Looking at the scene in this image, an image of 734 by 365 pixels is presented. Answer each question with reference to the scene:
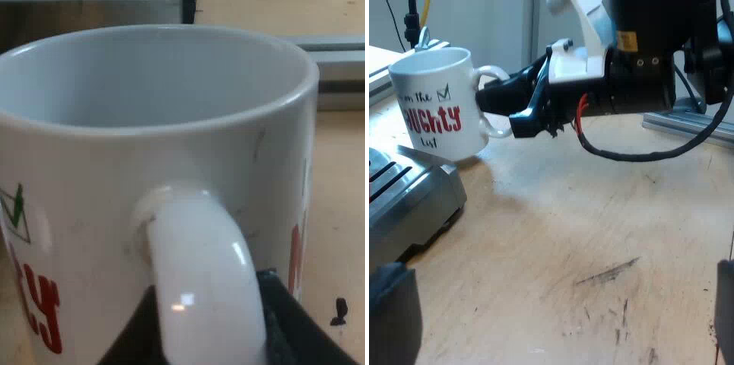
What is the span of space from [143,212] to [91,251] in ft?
0.055

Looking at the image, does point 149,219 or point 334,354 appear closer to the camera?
point 334,354

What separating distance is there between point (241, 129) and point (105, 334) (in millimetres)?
56

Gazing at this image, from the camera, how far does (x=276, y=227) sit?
0.441 ft

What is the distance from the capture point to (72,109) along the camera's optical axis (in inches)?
6.42

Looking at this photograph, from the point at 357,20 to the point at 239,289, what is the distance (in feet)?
1.134

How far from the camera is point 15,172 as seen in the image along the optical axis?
116 millimetres

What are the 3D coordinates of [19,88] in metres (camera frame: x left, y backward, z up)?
(0.040, -0.146, 0.023)

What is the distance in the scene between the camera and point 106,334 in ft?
0.421

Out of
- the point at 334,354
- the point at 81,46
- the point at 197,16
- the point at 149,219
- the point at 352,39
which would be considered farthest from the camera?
the point at 197,16

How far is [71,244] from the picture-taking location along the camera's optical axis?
0.385ft

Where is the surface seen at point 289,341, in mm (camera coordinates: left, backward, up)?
(-16, -83, -23)

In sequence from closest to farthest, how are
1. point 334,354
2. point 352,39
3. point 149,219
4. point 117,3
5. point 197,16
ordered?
point 334,354
point 149,219
point 117,3
point 352,39
point 197,16

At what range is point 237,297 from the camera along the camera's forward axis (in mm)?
85

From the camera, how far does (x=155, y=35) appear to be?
16.6cm

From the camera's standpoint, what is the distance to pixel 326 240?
0.237 meters

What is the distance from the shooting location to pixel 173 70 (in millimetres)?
168

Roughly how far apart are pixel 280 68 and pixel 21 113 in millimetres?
66

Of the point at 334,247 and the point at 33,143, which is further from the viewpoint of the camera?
the point at 334,247

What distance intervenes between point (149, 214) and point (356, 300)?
135 mm

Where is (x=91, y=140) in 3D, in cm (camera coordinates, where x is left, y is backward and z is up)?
(1.6, -10.3, 0.7)

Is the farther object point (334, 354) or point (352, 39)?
point (352, 39)

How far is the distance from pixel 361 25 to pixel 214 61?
254 mm
